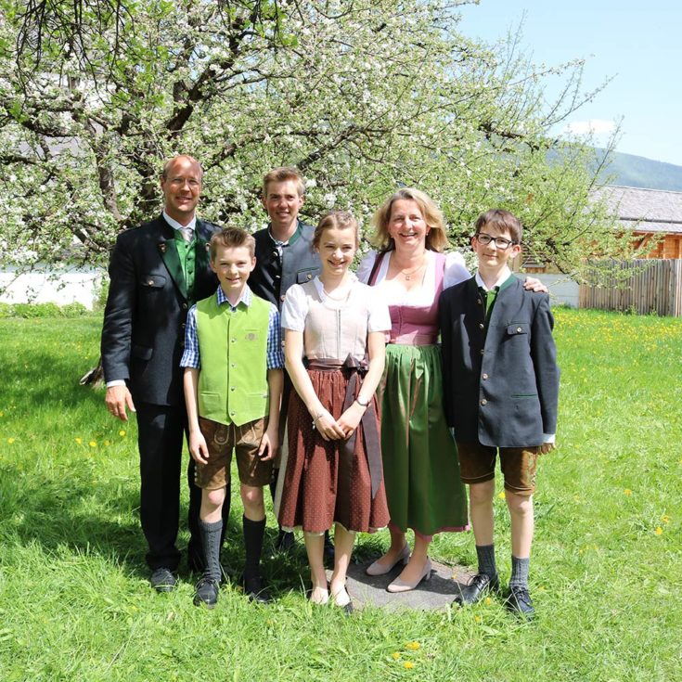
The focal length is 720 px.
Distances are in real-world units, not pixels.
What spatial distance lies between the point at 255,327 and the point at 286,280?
37 cm

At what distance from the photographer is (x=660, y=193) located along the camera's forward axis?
35.9 meters

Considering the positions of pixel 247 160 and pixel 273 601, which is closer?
pixel 273 601

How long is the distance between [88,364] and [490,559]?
24.5 feet

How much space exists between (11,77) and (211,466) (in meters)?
4.66

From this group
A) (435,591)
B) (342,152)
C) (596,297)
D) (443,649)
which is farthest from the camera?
(596,297)

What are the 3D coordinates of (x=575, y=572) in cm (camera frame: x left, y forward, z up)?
(-129, 394, -127)

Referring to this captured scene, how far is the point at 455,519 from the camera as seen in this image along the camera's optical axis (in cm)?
365

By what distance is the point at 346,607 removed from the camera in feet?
11.1

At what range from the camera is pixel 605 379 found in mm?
9195

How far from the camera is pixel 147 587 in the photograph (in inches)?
140

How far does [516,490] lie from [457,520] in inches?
16.3

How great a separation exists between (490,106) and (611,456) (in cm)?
445

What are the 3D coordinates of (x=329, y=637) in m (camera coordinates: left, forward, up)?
(0.05, 3.14, -1.30)

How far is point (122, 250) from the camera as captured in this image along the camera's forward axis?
3494 mm

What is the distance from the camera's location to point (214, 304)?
11.2 ft

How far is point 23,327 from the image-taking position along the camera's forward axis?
15.7 m

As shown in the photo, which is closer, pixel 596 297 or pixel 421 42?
pixel 421 42

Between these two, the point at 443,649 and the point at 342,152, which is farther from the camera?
the point at 342,152

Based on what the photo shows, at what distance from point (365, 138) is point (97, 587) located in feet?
15.5

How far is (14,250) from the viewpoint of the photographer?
22.0 feet

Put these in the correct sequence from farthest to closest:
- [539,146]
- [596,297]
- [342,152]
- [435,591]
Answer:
1. [596,297]
2. [539,146]
3. [342,152]
4. [435,591]

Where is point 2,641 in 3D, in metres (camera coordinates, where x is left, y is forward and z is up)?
(1.42, 3.02, -1.26)
